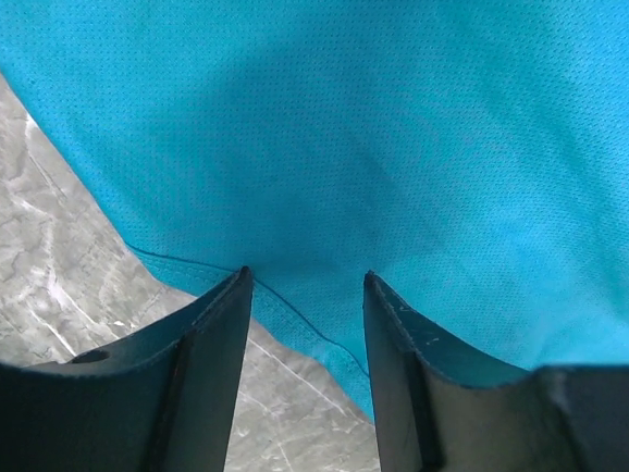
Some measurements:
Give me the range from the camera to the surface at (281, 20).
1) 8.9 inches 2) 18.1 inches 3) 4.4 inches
3
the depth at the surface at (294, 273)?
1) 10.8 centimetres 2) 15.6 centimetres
2
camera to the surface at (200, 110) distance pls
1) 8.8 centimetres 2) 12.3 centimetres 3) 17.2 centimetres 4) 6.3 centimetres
2
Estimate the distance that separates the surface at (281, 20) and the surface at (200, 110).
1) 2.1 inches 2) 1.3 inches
2
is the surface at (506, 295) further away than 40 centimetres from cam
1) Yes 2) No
2
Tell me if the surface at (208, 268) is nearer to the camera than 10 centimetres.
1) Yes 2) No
2
